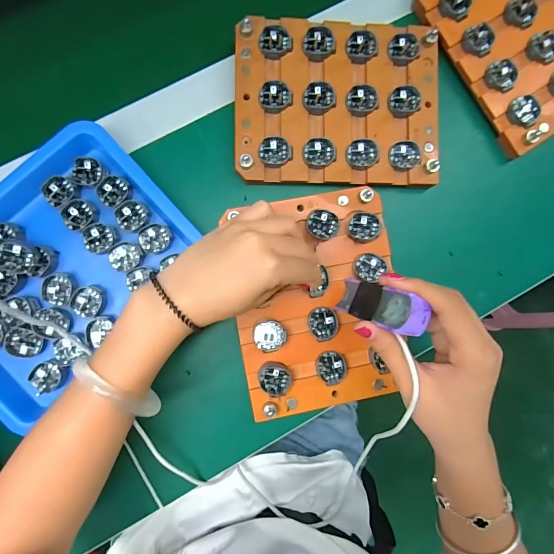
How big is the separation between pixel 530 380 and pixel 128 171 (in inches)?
51.60

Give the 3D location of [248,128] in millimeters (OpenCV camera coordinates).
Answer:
(-26, -134, 317)

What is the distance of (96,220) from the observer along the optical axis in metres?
0.309

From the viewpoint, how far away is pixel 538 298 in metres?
0.989

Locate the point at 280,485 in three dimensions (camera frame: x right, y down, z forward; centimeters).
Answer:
(0.4, 20.1, 33.9)

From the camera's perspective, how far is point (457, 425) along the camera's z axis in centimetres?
23.3

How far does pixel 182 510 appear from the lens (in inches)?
13.35

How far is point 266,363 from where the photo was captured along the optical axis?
314 mm

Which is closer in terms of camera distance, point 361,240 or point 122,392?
point 122,392

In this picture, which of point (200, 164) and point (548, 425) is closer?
point (200, 164)

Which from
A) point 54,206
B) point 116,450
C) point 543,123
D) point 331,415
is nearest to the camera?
point 116,450

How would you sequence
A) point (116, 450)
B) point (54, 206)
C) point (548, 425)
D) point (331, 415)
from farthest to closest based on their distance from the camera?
point (548, 425)
point (331, 415)
point (54, 206)
point (116, 450)

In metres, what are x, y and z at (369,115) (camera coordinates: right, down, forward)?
(0.086, -0.150, 0.326)

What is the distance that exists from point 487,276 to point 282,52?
288 mm

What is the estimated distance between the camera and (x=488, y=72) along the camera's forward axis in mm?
333

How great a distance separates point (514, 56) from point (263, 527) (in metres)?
0.486

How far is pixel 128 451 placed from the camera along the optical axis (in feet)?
1.042

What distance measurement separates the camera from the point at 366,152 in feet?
1.053

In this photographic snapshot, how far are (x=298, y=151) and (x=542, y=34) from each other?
10.14 inches

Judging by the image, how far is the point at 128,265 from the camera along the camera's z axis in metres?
0.310

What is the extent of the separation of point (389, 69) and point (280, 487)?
1.336ft

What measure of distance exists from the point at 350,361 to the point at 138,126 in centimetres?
29.1

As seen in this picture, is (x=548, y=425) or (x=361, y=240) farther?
(x=548, y=425)
